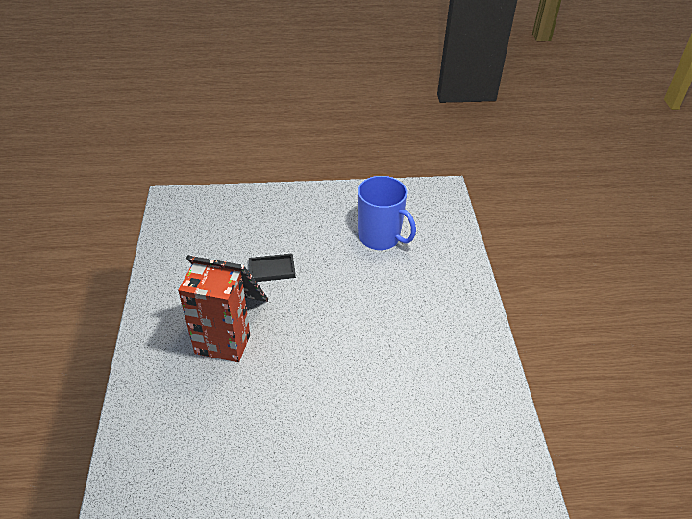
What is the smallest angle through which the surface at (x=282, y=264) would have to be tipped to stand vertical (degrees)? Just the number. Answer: 90
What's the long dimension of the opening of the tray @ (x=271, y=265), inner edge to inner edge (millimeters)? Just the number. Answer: 80
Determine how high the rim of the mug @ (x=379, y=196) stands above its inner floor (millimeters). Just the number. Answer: 118
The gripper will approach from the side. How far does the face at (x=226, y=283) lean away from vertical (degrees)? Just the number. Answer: 90
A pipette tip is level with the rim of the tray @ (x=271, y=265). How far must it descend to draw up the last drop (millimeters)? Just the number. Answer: 8
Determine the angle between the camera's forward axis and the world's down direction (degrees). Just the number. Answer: 44
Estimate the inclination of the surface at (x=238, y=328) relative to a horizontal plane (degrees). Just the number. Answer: 90
